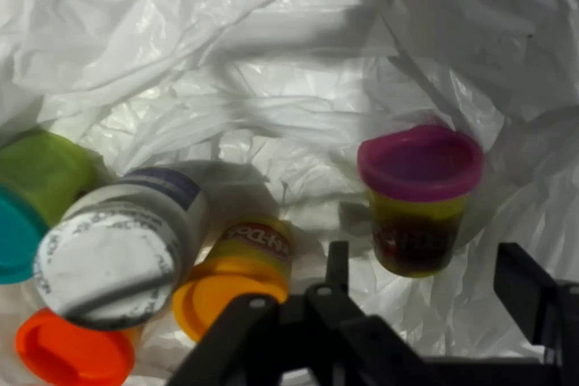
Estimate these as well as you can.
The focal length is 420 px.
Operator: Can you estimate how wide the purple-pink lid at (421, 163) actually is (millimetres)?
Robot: roughly 48 mm
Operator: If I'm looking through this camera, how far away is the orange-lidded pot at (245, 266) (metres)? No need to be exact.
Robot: roughly 0.17 m
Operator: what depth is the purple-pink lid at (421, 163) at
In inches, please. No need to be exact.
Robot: roughly 6 in
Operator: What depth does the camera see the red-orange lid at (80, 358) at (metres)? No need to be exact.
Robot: roughly 0.20 m
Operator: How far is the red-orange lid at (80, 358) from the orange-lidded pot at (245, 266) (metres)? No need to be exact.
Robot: roughly 0.10 m
